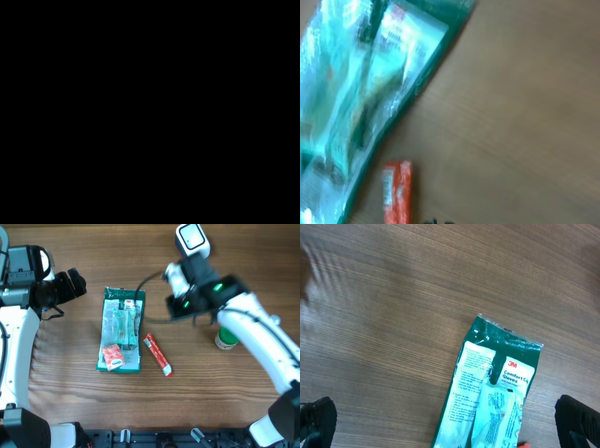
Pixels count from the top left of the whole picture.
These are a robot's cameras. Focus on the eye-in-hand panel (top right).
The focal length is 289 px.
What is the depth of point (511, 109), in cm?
25.5
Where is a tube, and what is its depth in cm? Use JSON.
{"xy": [393, 217], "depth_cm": 26.9}
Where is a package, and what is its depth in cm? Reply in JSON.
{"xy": [349, 105], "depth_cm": 24.5}
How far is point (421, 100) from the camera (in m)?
0.274
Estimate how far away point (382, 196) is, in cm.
28.4
